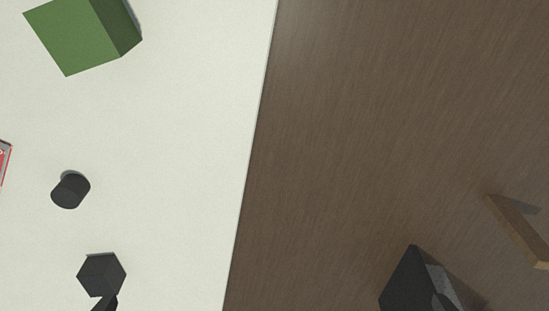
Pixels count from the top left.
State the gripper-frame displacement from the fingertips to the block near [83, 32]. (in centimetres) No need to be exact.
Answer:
16 to the left, then 5 up, then 23 forward
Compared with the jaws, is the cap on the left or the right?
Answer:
left
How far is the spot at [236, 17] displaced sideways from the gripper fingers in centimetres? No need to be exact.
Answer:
4 to the left
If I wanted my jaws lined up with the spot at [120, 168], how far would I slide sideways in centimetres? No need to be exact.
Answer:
19 to the left
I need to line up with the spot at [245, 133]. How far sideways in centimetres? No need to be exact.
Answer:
3 to the left
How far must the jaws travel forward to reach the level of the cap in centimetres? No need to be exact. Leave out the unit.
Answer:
28
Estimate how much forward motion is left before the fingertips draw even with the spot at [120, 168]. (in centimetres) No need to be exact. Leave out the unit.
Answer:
31
